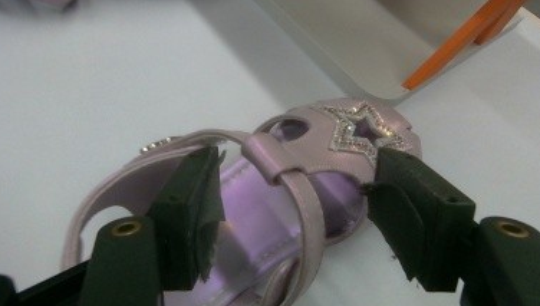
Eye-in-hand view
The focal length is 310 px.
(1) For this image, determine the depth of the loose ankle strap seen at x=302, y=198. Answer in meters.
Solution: 0.088
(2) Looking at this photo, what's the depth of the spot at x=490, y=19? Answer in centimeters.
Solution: 20.1
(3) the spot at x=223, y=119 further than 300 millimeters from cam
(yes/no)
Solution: no
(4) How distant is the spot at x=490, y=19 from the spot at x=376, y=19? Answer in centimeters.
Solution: 8.5
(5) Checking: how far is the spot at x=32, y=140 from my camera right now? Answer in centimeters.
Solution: 15.6
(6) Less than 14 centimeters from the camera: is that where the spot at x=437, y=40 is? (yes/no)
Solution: no
